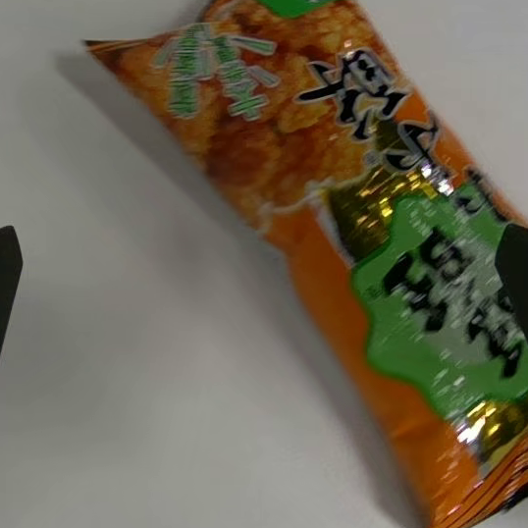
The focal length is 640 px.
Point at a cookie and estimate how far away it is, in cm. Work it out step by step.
Position in the image: (368, 206)
Edge pixels: (291, 280), (469, 155)
Apparent span = sqrt((469 - 291)^2 + (280 - 155)^2) = 218 px
Real span: about 7.2 cm
Depth = focal length * real span / apparent span = 640 * 7.2 / 218 = 21.1 cm
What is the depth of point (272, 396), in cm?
23.1
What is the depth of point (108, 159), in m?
0.24
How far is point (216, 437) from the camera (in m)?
0.23
